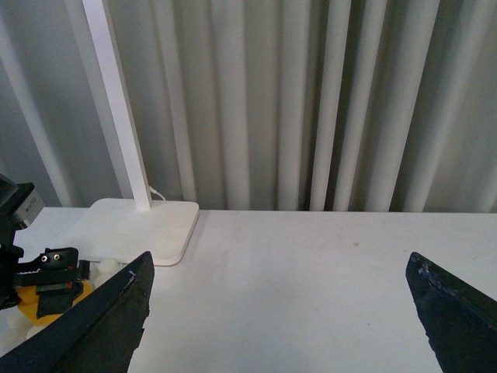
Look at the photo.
In the end effector's own frame, reaching the yellow block at column 26, row 300 takes a move of 213 mm left, 159 mm down and 117 mm forward.
